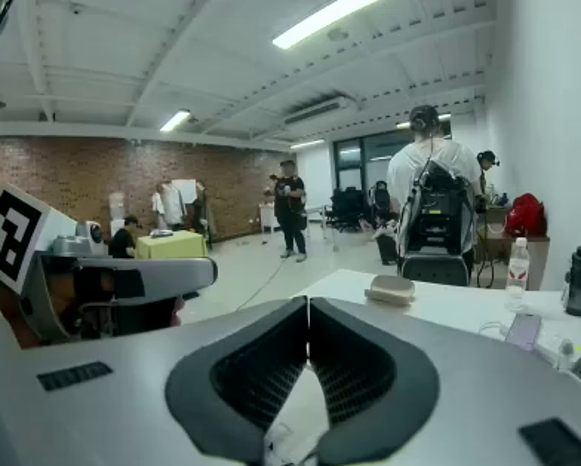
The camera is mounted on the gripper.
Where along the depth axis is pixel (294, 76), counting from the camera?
It's 2672 millimeters away.
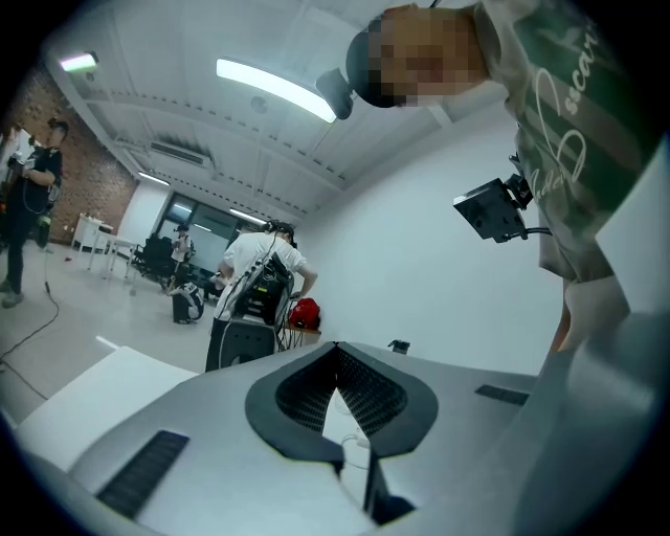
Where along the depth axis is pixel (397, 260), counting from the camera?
It's 1037 millimeters away.
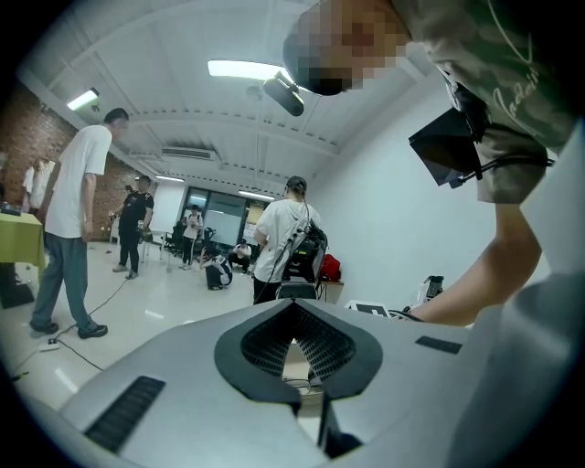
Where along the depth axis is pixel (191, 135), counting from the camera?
It's 2100 millimeters away.
